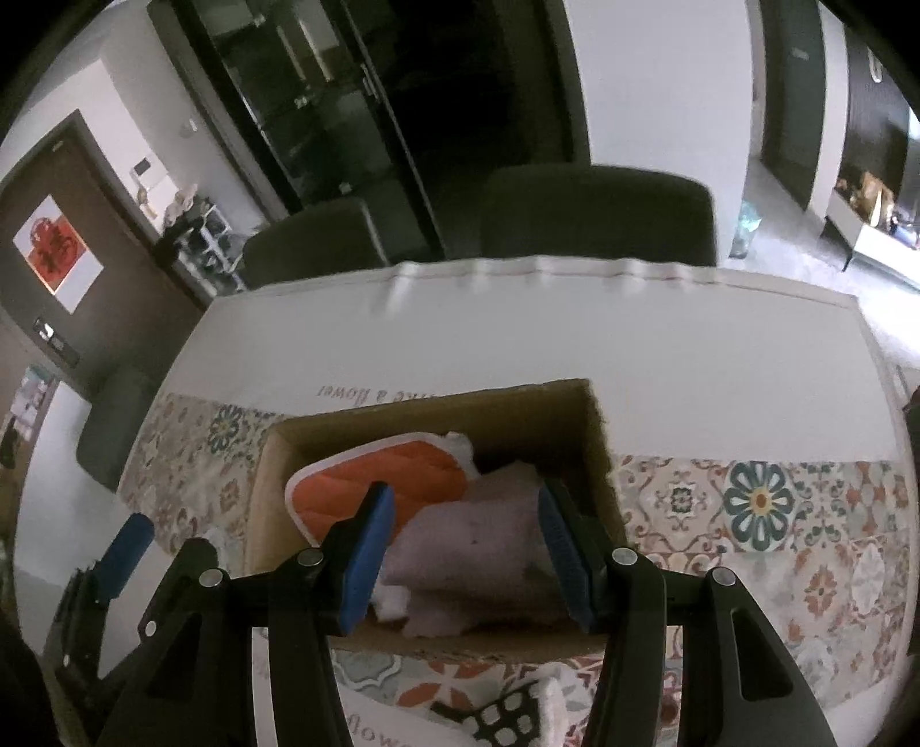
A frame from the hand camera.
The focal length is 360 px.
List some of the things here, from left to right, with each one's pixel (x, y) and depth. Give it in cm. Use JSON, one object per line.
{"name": "dark chair", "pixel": [339, 235], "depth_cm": 59.4}
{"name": "orange oven mitt", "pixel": [422, 470], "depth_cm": 26.2}
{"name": "light purple cloth", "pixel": [482, 557], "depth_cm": 18.7}
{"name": "cardboard box", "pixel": [556, 427], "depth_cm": 22.7}
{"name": "dark chair", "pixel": [597, 211], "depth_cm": 44.0}

